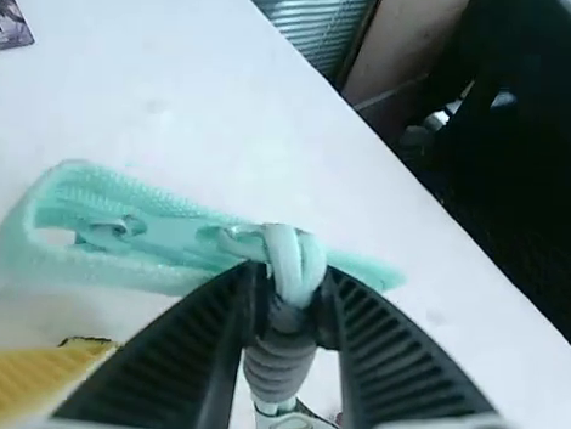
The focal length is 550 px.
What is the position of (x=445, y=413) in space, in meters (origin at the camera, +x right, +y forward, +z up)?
(0.024, 0.084, -0.030)

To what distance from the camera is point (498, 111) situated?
0.656m

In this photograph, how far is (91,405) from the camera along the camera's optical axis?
0.086 m

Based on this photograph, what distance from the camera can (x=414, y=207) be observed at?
480mm

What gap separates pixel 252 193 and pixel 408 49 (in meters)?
1.173

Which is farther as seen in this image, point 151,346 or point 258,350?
point 258,350

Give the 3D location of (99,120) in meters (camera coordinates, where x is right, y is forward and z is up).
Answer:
(-0.143, 0.426, 0.072)

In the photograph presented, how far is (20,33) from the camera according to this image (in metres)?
0.445

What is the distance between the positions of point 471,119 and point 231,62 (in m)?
0.344

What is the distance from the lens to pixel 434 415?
8.4 centimetres

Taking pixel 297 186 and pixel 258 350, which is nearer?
pixel 258 350

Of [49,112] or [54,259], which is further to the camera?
[49,112]

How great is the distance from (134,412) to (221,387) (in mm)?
16

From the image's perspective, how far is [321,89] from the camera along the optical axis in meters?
0.556

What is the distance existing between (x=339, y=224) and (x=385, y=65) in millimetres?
1116

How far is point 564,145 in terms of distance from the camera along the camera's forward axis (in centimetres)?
58.1

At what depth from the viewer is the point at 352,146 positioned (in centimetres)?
50.5

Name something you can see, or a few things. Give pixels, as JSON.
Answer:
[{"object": "zip cord", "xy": [289, 247]}]
